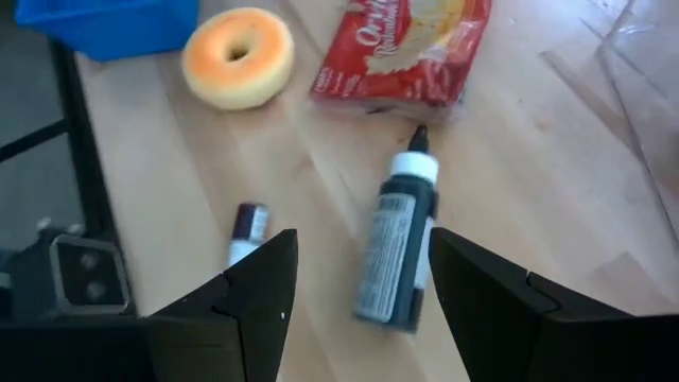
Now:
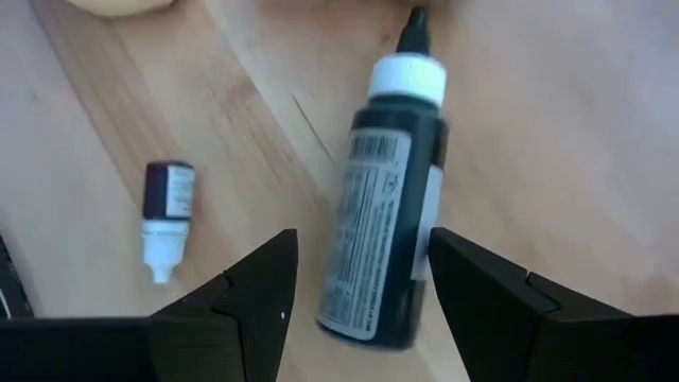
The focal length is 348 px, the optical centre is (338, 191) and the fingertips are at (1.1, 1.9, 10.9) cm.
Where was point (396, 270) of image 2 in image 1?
[405, 277]
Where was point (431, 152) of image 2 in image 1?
[428, 208]
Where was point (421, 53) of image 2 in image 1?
[423, 152]
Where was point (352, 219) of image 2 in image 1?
[379, 245]
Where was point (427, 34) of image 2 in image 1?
[427, 141]
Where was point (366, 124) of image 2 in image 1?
[389, 191]
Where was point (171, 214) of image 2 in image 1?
[253, 236]
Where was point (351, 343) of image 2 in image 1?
[375, 324]
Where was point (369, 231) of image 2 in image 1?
[389, 252]
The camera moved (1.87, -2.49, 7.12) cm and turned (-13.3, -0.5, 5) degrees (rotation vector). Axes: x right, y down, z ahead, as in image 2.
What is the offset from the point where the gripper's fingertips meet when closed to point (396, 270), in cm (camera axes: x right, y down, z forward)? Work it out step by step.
In image 1: (405, 277)
Lens distortion: small
Corrected for the turn = (405, 277) rotated by (13.3, 0.5, -5) degrees = (410, 189)
Disparity in y = 189 - 270 = -81 px
Pixels from centre = 189 - 191 = -2 px
Depth = (focal length × move down - pixels from centre × move ahead) / disparity = (348 × (-2.49) - (-2) × 7.12) / (-81) = (-866.52 - (-14.24)) / (-81) = -852.28 / (-81) = 10.5 cm
Right of the camera = (x - centre x) × depth / focal length = (396 - 338) × 10.5 / 348 = 1.8 cm
Down from the camera = (y - centre y) × depth / focal length = (270 - 191) × 10.5 / 348 = 2.4 cm
Offset = (right, down, depth) - fingertips = (1.8, 2.4, 10.5) - (1.1, 1.9, 10.9) = (0.7, 0.5, -0.4) cm
Between the fingers? yes
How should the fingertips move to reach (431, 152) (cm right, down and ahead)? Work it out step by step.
In image 1: (428, 208)
Lens distortion: small
Corrected for the turn = (428, 208) rotated by (13.3, 0.5, -5) degrees = (431, 118)
Disparity in y = 118 - 152 = -34 px
Pixels from centre = 118 - 191 = -73 px
Depth = (focal length × move down - pixels from centre × move ahead) / disparity = (348 × (-2.49) - (-73) × 7.12) / (-34) = (-866.52 - (-519.76)) / (-34) = -346.76 / (-34) = 10.2 cm
Right of the camera = (x - centre x) × depth / focal length = (431 - 338) × 10.2 / 348 = 2.7 cm
Down from the camera = (y - centre y) × depth / focal length = (152 - 191) × 10.2 / 348 = -1.1 cm
Offset = (right, down, depth) - fingertips = (2.7, -1.1, 10.2) - (1.1, 1.9, 10.9) = (1.6, -3.0, -0.7) cm
Between the fingers? no
